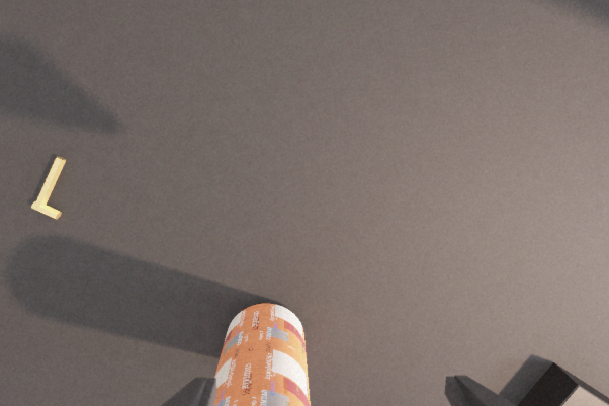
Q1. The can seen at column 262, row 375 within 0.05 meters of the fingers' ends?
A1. No.

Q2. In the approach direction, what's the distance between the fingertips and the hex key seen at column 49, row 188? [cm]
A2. 13.6 centimeters forward.

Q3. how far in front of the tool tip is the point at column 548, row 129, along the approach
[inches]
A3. 6.0 inches or so.

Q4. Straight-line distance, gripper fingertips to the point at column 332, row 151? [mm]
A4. 156 millimeters away.

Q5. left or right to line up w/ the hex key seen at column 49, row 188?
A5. For the hex key seen at column 49, row 188, it's left.

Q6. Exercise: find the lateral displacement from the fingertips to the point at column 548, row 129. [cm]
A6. It's 15.6 centimeters right.

